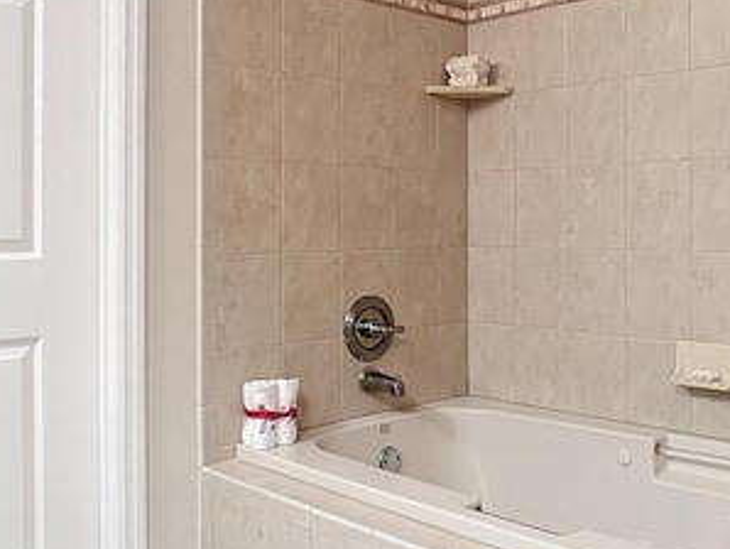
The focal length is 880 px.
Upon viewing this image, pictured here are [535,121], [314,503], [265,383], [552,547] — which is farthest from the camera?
[535,121]

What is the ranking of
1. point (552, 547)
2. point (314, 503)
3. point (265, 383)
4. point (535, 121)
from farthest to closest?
1. point (535, 121)
2. point (265, 383)
3. point (314, 503)
4. point (552, 547)

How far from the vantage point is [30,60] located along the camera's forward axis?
6.75 ft

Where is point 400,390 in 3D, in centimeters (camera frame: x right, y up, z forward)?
(11, -34, 259)

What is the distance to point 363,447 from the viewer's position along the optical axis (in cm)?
251

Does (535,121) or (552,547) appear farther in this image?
(535,121)

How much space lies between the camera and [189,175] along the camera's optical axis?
2.22 m

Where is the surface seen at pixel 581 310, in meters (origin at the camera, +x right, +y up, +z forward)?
(0.66, -0.11, 2.61)

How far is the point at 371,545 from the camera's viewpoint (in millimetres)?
1745

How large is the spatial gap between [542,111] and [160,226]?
123 cm

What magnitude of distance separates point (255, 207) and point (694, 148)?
1183 millimetres

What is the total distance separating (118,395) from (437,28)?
1509mm

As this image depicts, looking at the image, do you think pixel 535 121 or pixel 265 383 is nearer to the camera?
pixel 265 383

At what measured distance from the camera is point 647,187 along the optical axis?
7.90 feet

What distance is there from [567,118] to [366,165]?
2.06ft

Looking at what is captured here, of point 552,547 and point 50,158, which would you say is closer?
point 552,547

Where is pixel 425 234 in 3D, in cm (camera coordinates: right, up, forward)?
(20, 13, 279)

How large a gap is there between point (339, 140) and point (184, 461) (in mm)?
964

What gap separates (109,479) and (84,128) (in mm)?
829

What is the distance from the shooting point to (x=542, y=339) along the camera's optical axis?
2723 millimetres

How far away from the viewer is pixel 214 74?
225cm

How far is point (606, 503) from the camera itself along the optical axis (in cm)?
242

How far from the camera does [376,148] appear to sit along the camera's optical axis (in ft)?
8.61
